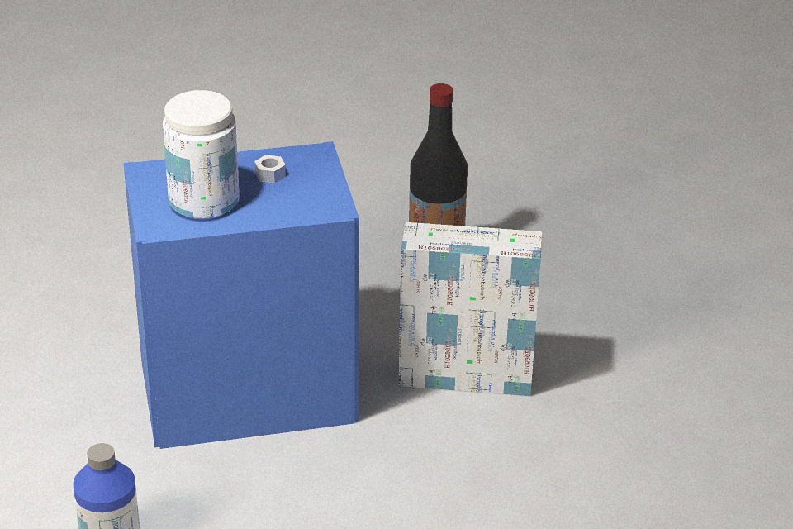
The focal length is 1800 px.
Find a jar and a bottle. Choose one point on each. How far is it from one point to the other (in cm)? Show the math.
Jar: at (201, 154), depth ≈ 199.7 cm
Bottle: at (105, 492), depth ≈ 197.6 cm
Difference in the image plane ≈ 38.4 cm
Depth difference = 199.7 - 197.6 = 2.1 cm
Straight-line distance = sqrt(difference in the image plane^2 + depth difference^2) = sqrt(38.4^2 + 2.1^2) = 38.5 cm
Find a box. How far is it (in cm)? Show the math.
Position in the image: (468, 307)
Edge pixels: (400, 304), (536, 313)
Apparent size = sqrt((536 - 400)^2 + (313 - 304)^2) = 136 px
True size ≈ 16.7 cm
Depth = focal length * true size / apparent size = 1800 * 16.7 / 136 = 221.0 cm
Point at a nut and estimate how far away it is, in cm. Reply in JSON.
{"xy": [270, 169], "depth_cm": 211.0}
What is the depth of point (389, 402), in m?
2.272
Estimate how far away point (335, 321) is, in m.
2.138
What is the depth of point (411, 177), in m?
2.370
